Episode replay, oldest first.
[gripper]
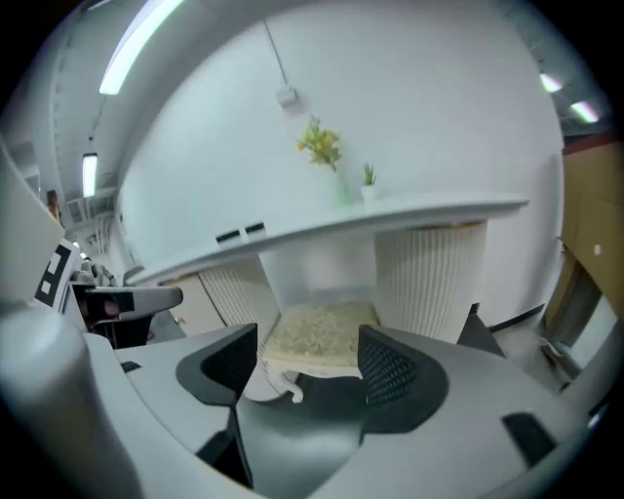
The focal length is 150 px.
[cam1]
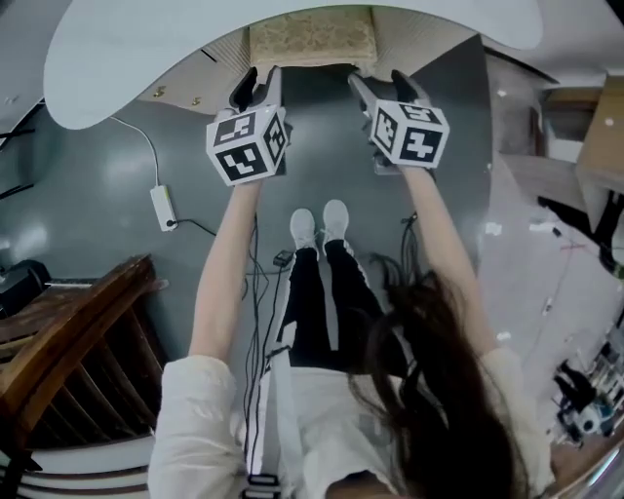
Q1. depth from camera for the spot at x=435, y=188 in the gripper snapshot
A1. 80.6 cm.

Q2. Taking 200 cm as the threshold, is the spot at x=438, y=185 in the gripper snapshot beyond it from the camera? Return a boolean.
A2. False

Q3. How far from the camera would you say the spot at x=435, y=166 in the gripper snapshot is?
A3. 75.0 cm.

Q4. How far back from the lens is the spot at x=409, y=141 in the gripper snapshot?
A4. 75.3 cm.

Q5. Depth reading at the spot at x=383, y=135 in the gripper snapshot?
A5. 79.7 cm.

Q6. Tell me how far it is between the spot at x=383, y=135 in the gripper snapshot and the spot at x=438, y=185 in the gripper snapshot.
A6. 50.8 cm.

